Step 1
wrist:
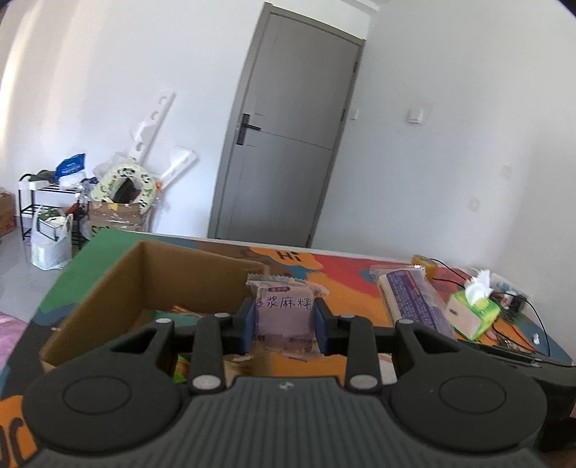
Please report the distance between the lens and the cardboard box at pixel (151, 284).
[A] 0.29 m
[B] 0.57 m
A
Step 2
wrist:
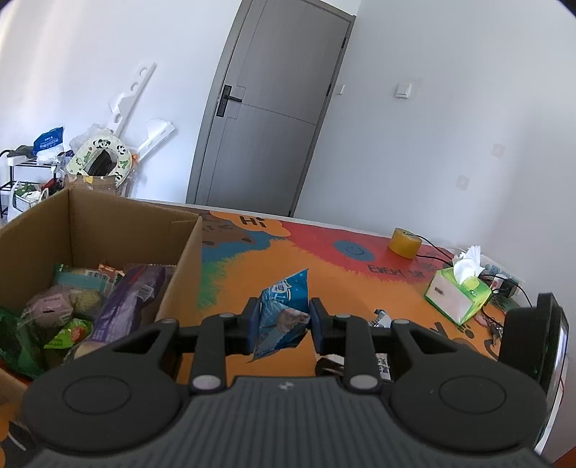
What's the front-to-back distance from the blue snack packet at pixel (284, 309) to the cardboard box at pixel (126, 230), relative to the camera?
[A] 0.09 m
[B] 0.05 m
A
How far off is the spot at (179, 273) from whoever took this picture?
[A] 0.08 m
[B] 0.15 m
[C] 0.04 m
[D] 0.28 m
B
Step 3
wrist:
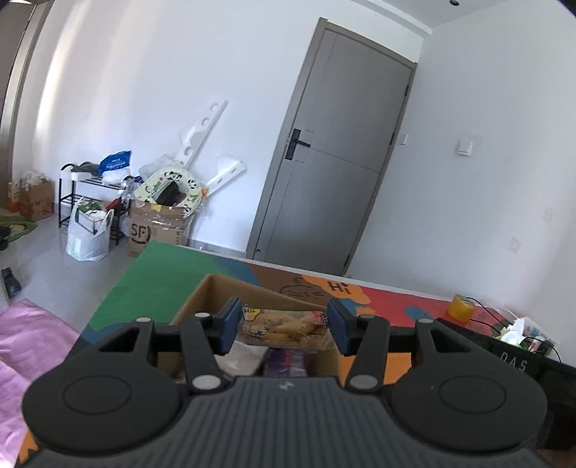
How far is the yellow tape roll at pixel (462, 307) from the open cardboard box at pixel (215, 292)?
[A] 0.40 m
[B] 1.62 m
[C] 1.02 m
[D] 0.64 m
D
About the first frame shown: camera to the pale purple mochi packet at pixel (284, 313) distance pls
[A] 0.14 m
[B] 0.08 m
A
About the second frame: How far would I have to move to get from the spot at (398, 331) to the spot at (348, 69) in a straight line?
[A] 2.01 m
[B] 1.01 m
A
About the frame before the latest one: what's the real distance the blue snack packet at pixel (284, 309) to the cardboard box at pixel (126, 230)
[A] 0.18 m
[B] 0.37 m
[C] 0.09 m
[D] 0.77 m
A
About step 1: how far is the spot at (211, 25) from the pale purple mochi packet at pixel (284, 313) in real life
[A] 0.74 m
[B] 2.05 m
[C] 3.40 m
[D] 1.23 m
B
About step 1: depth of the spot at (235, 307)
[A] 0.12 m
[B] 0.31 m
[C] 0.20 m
B
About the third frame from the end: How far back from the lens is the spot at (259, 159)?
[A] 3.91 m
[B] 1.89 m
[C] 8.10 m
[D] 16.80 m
B
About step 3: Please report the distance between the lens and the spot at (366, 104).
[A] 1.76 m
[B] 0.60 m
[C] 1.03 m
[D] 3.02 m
A
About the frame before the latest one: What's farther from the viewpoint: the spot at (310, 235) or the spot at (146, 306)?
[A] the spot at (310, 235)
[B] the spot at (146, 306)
A
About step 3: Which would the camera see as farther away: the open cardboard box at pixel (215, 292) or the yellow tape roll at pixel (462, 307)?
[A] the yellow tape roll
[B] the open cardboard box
A
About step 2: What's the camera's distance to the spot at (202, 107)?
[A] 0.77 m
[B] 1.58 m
B
